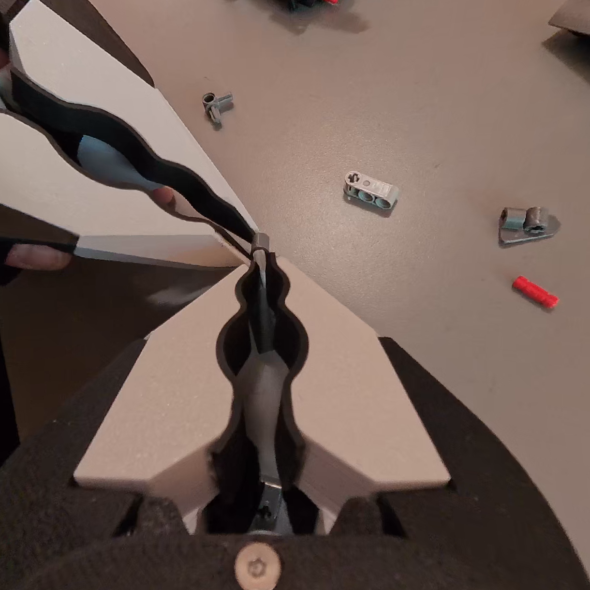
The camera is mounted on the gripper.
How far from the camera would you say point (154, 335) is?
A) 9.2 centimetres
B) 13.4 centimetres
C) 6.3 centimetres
A
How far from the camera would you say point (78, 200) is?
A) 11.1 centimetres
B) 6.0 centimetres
A
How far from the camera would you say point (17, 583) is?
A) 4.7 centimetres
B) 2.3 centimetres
A
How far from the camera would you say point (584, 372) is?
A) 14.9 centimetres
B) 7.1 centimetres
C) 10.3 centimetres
A
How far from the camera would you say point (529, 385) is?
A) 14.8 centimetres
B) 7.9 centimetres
A
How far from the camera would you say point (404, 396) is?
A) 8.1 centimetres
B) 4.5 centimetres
A
